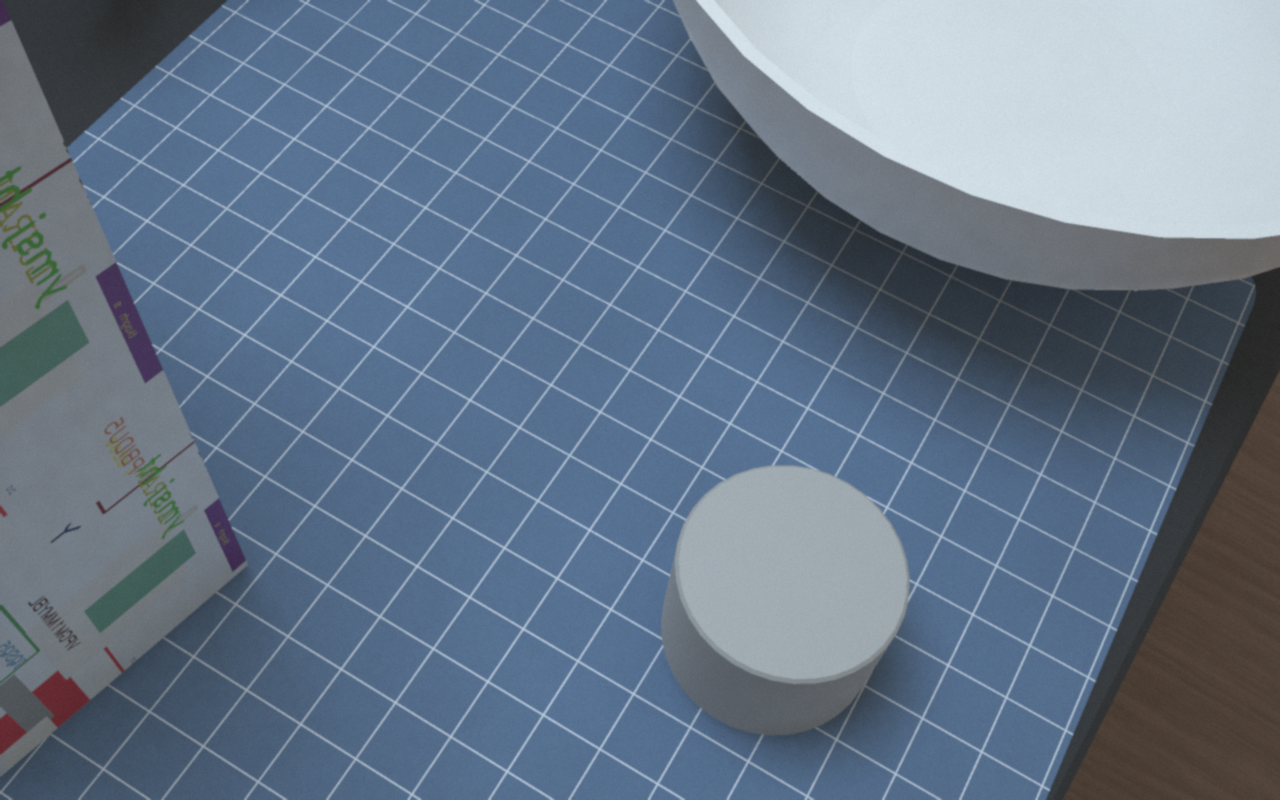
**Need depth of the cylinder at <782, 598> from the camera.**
Maybe 23.7 centimeters.

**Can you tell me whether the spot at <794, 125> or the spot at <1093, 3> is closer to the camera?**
It's the spot at <794, 125>.

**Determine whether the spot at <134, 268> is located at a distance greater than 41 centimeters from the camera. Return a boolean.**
false

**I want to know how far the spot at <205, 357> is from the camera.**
I'd estimate 28.8 centimeters.

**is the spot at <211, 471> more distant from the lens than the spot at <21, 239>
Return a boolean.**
true

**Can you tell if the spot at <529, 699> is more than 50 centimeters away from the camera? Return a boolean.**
false

